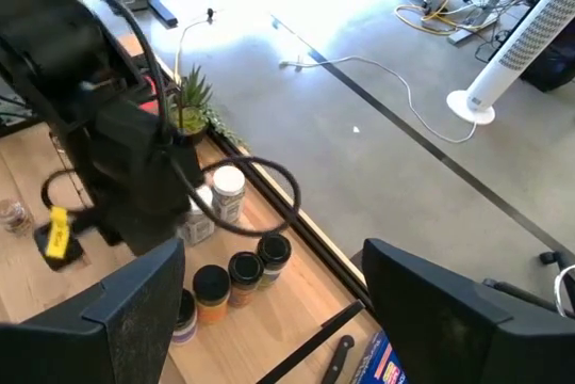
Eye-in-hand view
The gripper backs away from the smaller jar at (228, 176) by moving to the right.
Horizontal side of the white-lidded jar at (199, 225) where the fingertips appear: right
